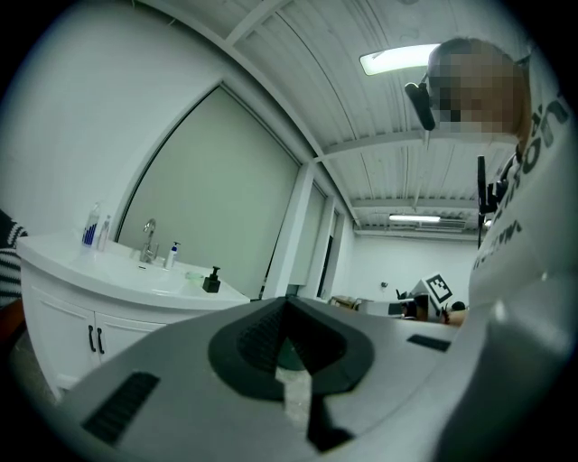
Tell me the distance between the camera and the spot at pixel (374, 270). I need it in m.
Maybe 3.34 m.

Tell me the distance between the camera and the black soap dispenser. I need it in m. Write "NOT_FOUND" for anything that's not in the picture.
Its depth is about 0.63 m.

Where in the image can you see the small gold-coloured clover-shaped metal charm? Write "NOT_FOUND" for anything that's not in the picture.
NOT_FOUND

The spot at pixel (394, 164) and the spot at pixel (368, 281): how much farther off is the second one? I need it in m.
The spot at pixel (368, 281) is 1.60 m farther back.

